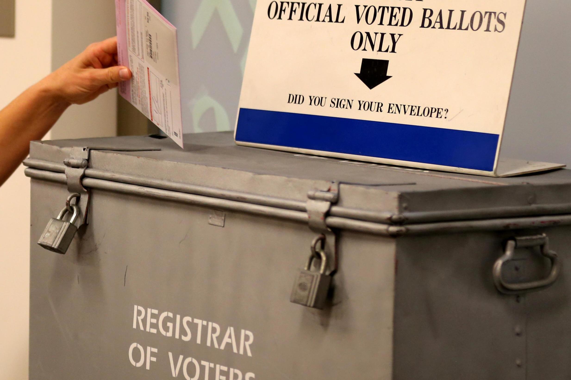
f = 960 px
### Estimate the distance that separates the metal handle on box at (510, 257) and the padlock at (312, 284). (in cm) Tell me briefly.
roughly 21.3 centimeters

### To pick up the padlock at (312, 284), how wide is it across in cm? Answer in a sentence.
That'd be about 3.4 centimeters.

